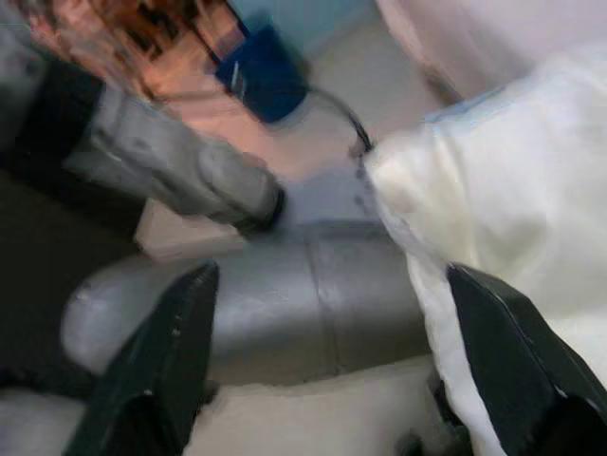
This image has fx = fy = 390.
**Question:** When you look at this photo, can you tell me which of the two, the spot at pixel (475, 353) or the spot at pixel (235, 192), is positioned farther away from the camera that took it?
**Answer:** the spot at pixel (235, 192)

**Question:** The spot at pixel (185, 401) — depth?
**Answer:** ~78 mm

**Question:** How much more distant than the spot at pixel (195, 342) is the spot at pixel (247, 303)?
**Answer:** ~145 mm

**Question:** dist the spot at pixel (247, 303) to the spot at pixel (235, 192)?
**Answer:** ~104 mm

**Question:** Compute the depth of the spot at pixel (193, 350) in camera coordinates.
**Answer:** ~86 mm

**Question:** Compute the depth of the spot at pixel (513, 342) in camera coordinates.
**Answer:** ~78 mm

